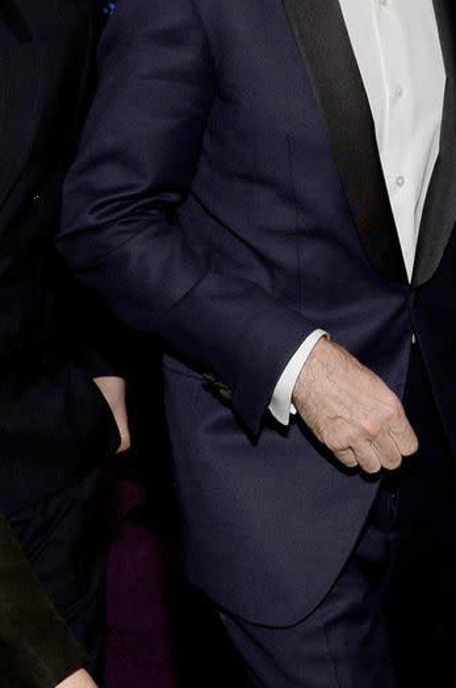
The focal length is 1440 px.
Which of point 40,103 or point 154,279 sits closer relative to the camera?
point 154,279

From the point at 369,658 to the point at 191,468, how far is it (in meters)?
0.37

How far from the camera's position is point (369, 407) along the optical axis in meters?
1.79

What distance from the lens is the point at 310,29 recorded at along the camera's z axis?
1.95 meters

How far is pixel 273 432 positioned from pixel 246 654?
1.07ft

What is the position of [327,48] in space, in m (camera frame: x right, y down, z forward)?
(0.14, -0.40, 1.94)

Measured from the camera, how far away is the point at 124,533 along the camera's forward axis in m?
4.95

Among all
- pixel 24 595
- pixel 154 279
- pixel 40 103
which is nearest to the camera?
pixel 24 595

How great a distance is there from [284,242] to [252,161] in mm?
119

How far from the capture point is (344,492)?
6.58 ft

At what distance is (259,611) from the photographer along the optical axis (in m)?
2.00

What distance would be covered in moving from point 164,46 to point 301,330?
43cm

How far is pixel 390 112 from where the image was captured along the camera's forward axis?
2.03 metres

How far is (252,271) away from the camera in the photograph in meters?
2.00

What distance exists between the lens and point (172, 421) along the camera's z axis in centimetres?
210

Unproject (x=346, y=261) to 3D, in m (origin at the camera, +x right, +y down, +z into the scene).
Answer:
(0.16, -0.12, 1.99)

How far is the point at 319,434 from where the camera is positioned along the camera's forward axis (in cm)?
183

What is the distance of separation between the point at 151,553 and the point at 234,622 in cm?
272

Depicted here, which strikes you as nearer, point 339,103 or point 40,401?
point 339,103

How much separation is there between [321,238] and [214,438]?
1.05ft

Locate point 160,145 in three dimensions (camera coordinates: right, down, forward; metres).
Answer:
(-0.09, -0.27, 1.92)

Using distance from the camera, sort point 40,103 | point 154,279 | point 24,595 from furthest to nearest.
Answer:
point 40,103, point 154,279, point 24,595

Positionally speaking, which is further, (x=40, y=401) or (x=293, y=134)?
(x=40, y=401)
